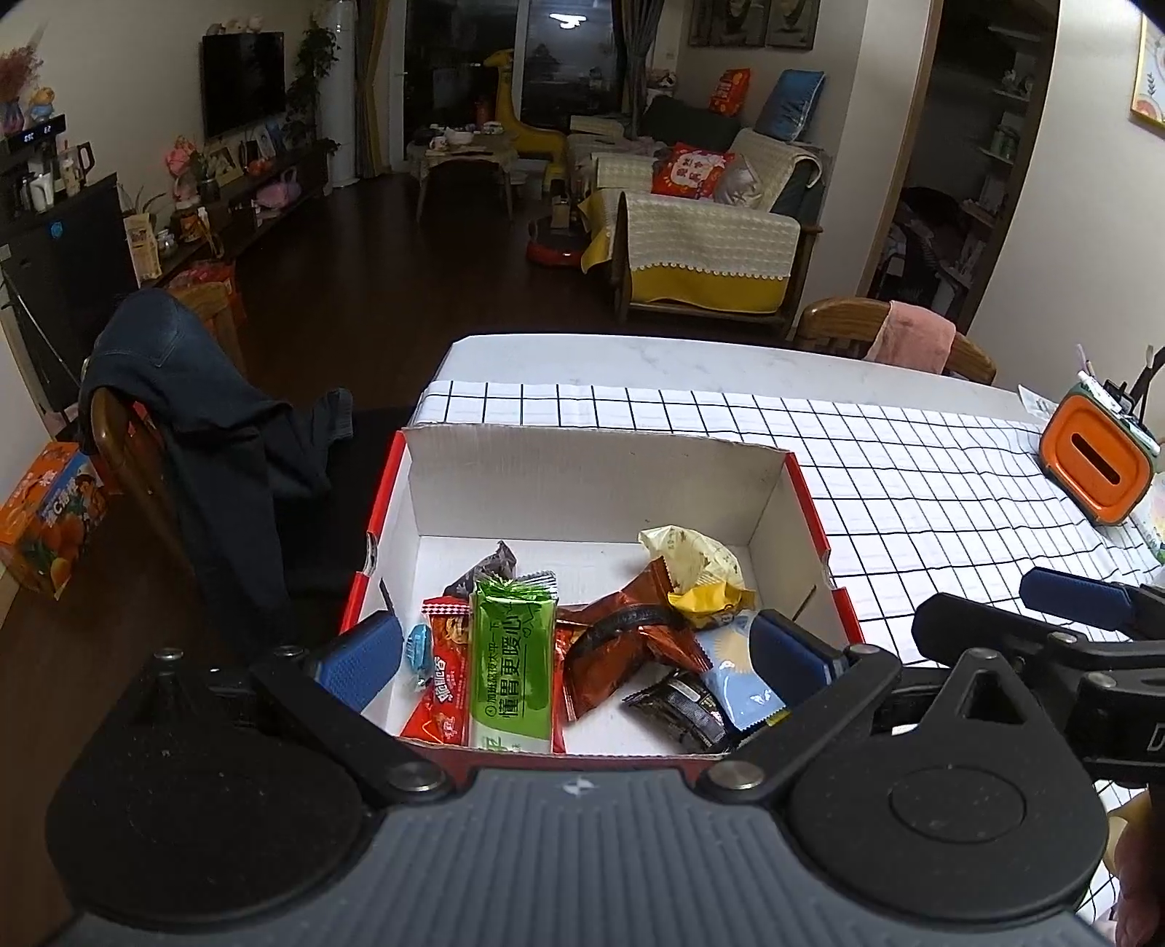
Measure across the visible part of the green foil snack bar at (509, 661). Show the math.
True size ≈ 4.2 cm
Edge pixels: (470, 660), (552, 663)
Apparent size = √((552 - 470)² + (663 - 660)²) = 82 px
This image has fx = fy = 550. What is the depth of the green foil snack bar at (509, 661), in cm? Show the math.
Distance = focal length × true size / apparent size = 550 × 4.2 / 82 = 28.2 cm
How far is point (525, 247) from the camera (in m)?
2.743
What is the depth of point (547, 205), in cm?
330.8
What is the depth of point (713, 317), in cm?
210.8
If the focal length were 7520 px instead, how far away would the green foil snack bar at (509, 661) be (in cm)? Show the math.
Distance = focal length × true size / apparent size = 7520 × 4.2 / 82 = 385.2 cm
